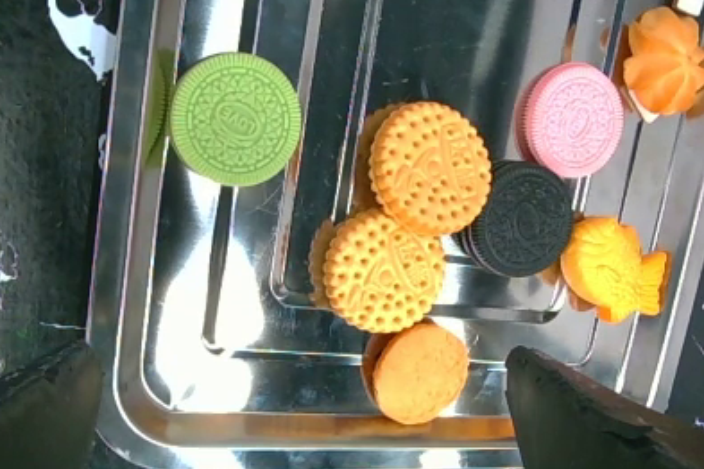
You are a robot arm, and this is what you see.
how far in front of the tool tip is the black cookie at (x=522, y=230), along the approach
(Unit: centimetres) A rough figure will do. 11 cm
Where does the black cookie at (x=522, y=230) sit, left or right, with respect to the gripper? Right
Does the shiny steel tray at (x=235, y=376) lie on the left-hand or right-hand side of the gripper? Left
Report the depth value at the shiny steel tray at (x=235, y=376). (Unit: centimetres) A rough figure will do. 26 cm
